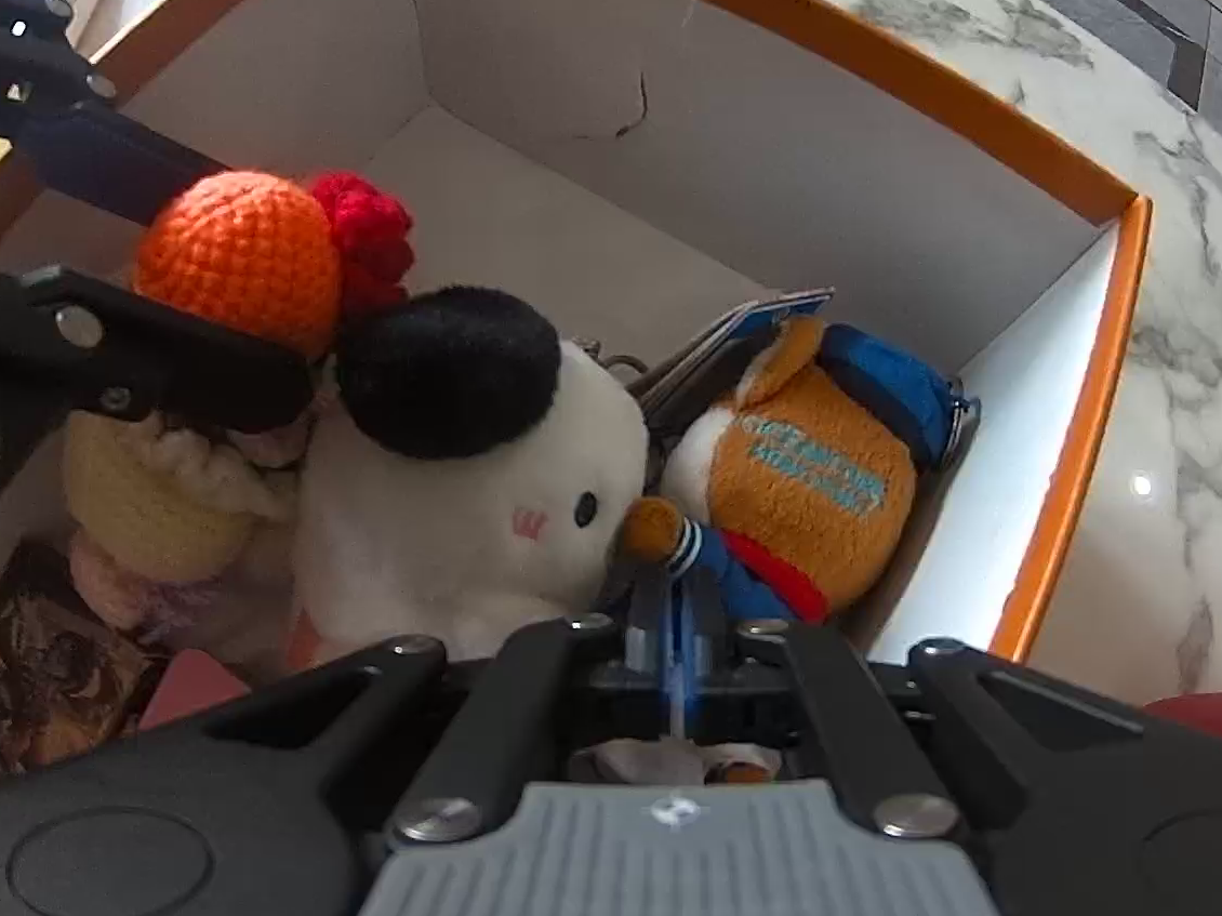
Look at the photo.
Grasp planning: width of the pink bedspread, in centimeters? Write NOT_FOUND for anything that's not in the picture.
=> NOT_FOUND
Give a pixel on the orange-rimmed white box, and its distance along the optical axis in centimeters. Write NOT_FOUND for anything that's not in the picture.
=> (x=801, y=11), 16.4 cm
